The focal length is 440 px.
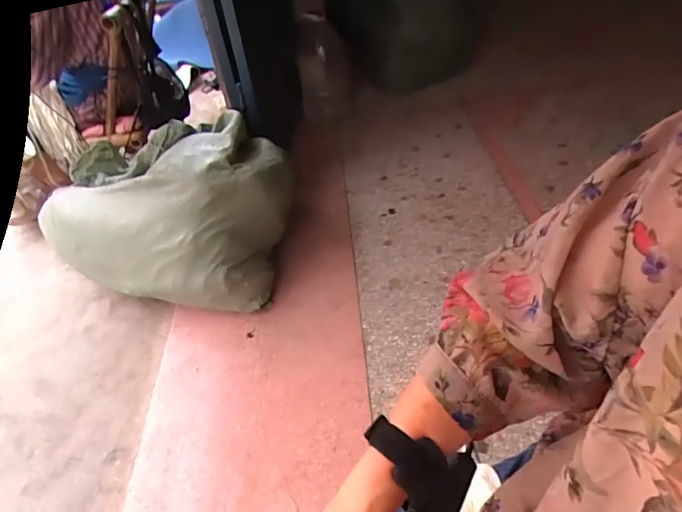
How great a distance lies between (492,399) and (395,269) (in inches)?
38.87

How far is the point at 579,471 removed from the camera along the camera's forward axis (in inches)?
9.10

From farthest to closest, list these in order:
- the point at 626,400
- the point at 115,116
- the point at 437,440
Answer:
1. the point at 115,116
2. the point at 437,440
3. the point at 626,400

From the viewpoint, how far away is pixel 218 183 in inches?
41.12

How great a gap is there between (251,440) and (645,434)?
0.863 metres

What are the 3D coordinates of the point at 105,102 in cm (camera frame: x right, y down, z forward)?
(-77.5, -50.7, 144.9)

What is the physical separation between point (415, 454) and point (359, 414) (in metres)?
0.686

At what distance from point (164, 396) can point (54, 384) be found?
0.331 metres

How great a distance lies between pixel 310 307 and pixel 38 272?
1.091 metres

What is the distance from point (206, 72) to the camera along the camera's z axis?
2.482m

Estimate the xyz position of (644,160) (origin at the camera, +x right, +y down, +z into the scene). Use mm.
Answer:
(183, -58, 266)

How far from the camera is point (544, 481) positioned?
33.4 centimetres

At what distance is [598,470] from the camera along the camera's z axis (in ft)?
0.724

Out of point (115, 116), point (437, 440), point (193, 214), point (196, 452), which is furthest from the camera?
point (115, 116)

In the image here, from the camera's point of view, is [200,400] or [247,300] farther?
[247,300]

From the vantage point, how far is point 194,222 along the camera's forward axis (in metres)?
1.070

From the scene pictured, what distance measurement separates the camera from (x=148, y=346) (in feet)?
3.810

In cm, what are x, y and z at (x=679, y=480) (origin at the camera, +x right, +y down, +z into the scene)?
(13.9, 9.2, 18.1)

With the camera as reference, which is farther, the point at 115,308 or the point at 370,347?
the point at 115,308

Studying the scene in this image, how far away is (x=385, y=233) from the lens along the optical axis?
141.0 centimetres

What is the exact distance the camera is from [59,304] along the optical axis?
1389mm

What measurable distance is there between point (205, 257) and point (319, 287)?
0.316 metres

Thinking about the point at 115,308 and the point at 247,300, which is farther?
the point at 115,308
